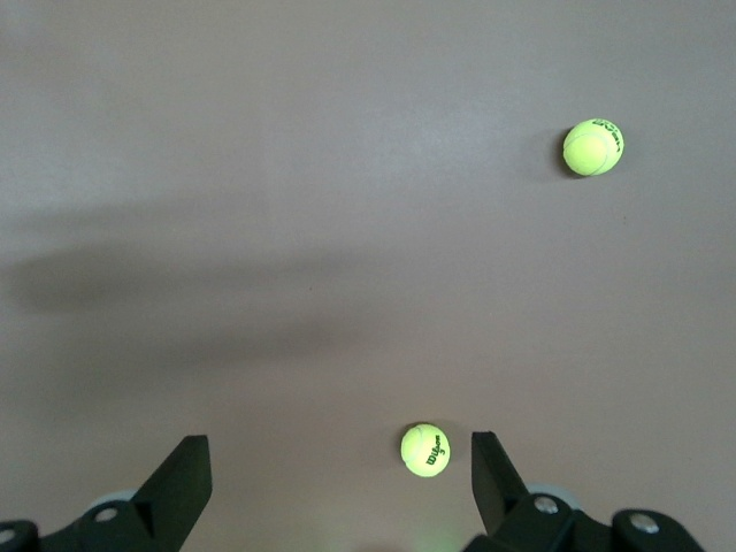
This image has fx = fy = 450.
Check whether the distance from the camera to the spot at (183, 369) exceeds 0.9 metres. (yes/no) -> No.
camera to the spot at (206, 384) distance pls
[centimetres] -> Approx. 64.2 centimetres.
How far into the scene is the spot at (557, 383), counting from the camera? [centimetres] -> Approx. 64.0 centimetres.
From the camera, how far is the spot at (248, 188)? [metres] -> Approx. 0.587 metres.
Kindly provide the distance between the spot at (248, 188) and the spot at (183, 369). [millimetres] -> Approx. 278 millimetres.
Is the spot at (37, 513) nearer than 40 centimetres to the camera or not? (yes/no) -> No.
